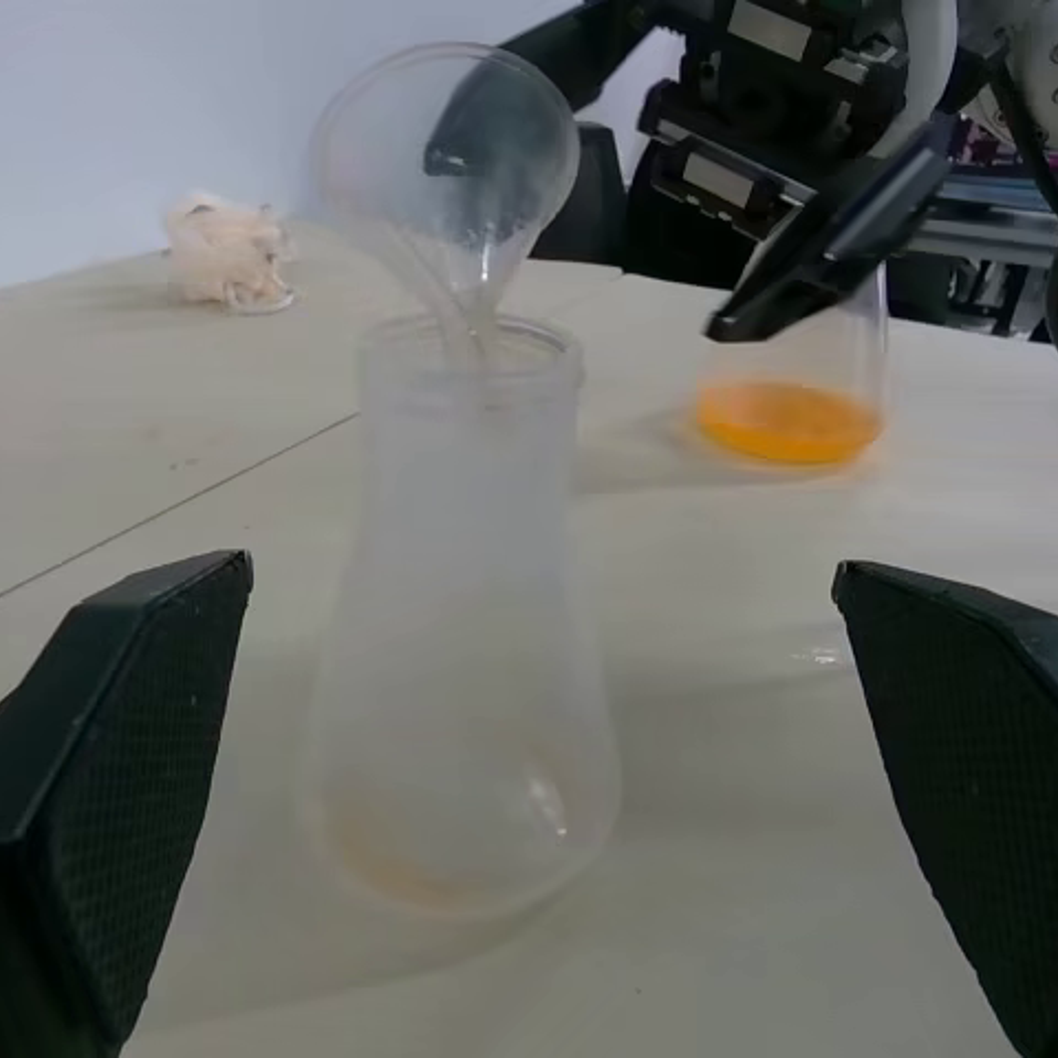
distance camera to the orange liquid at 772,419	43.3 centimeters
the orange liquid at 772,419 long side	9.2 centimeters
